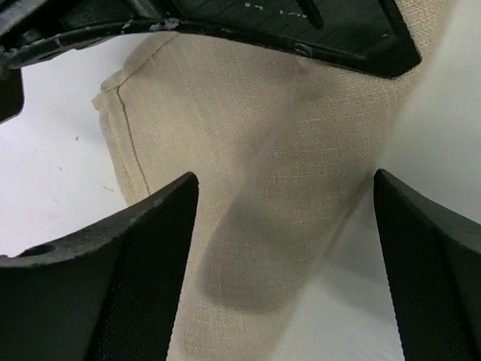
Is the cloth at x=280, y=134 less than 2.8 centimeters from the gripper's fingertips? Answer yes or no. yes
